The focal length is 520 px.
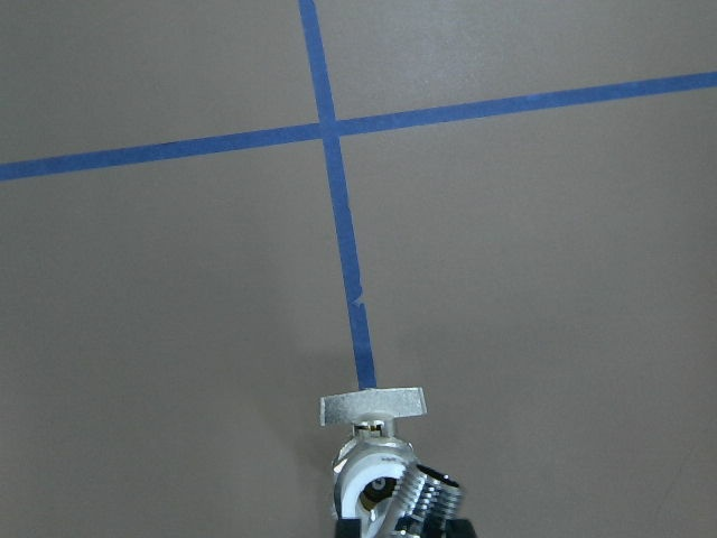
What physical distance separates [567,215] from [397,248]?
0.10 metres

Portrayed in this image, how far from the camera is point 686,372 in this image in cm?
29.6

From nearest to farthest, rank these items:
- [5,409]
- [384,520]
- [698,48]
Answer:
[384,520] < [5,409] < [698,48]

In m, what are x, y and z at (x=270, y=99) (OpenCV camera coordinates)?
(-0.053, -0.100, 0.309)

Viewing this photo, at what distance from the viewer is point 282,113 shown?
308mm

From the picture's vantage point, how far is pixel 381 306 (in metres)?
0.29

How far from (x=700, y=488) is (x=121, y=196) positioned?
366 mm

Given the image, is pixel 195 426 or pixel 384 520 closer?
pixel 384 520

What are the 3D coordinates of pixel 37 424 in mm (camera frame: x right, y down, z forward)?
(-172, 84, 276)

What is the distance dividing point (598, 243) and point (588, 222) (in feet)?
0.04

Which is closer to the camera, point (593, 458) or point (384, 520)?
point (384, 520)

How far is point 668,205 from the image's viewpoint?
1.017ft

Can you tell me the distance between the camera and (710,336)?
0.984 feet

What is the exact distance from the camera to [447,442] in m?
0.28

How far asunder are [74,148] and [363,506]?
0.25m

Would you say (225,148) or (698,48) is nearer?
(225,148)

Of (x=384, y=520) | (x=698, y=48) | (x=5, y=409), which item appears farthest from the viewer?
(x=698, y=48)

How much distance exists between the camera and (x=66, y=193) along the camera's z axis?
295 mm

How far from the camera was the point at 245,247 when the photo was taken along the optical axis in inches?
11.62

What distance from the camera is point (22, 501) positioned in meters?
0.27

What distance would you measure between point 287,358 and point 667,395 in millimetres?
217

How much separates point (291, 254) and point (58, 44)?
19.0 centimetres

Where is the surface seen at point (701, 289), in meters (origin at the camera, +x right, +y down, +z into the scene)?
(0.202, 0.013, 0.304)
